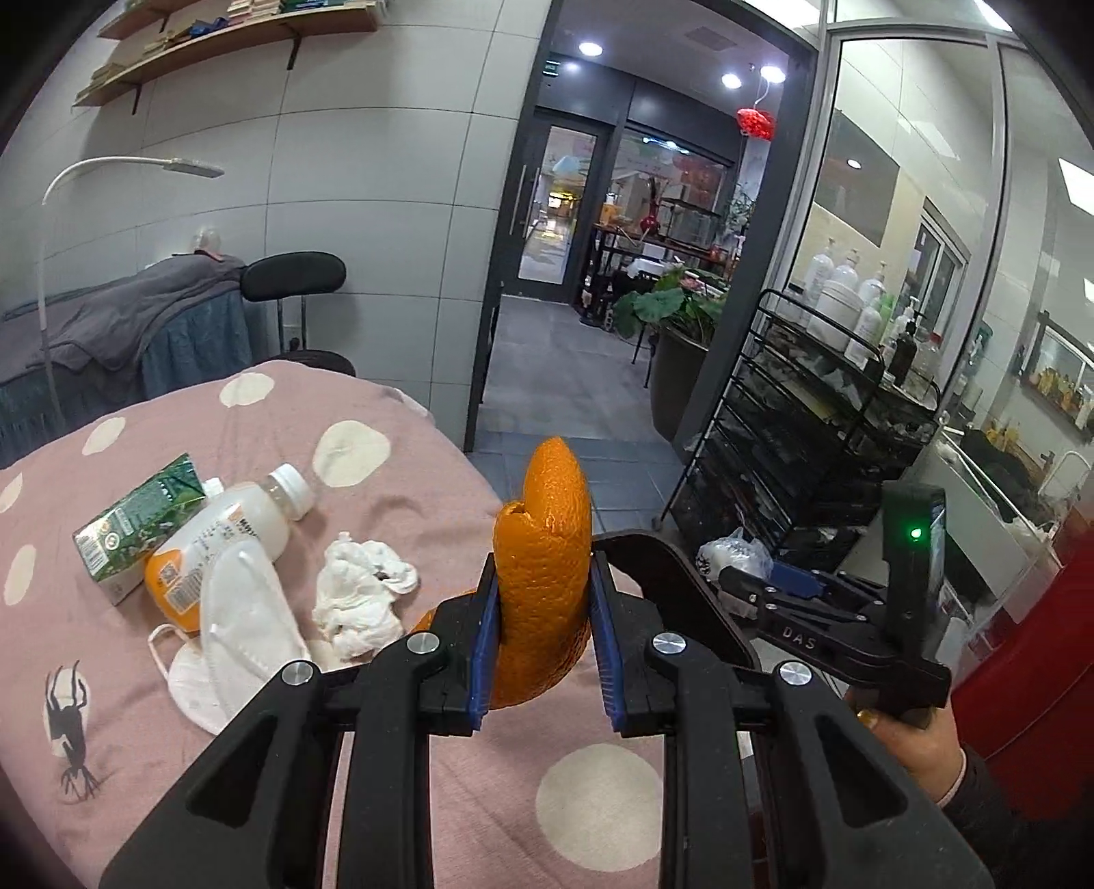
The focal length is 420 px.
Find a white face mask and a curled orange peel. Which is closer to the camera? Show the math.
White face mask: at (240, 630), depth ≈ 15.8 cm
Curled orange peel: at (544, 548), depth ≈ 10.0 cm
Comparison: 10.0 < 15.8
Answer: curled orange peel
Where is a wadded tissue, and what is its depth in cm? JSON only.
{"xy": [359, 595], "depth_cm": 21.7}
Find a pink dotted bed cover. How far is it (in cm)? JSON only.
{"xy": [485, 803], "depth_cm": 13.7}
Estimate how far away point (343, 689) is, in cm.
6.4
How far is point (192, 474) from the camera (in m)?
0.217
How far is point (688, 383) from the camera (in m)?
1.962
